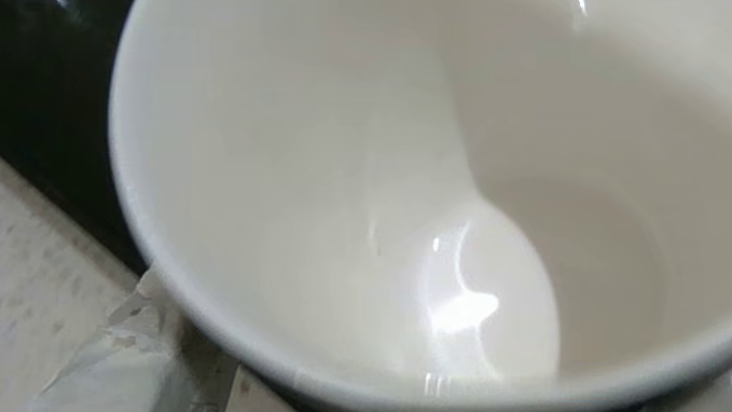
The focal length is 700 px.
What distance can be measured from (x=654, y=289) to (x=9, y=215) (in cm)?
20.0

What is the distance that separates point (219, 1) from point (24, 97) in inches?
6.85

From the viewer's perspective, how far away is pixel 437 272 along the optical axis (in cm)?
13.7

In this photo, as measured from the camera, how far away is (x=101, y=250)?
0.219 m

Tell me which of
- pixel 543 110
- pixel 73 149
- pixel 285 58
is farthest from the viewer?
pixel 73 149

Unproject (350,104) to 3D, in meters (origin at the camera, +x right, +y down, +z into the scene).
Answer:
(-0.002, -0.017, 0.121)

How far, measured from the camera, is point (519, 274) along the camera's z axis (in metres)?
0.135

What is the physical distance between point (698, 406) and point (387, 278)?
71mm

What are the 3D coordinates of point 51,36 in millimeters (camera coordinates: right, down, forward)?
(-106, -58, 263)

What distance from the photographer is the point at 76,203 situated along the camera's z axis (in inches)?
8.52

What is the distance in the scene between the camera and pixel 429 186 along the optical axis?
0.135m

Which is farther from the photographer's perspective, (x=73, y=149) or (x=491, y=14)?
(x=73, y=149)

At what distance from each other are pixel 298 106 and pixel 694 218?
68 millimetres

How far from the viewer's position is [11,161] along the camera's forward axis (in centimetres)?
22.7

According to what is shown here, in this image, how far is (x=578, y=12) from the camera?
0.117m

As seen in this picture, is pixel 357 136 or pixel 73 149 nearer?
pixel 357 136

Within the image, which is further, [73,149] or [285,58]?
[73,149]

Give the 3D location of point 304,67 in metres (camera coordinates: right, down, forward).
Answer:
(-0.009, -0.021, 0.112)

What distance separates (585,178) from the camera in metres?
0.132

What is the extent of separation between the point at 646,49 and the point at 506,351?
0.060 meters

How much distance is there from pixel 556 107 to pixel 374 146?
0.035 m

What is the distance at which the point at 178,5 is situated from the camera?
99 millimetres

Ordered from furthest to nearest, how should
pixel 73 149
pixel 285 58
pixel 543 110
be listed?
pixel 73 149
pixel 543 110
pixel 285 58
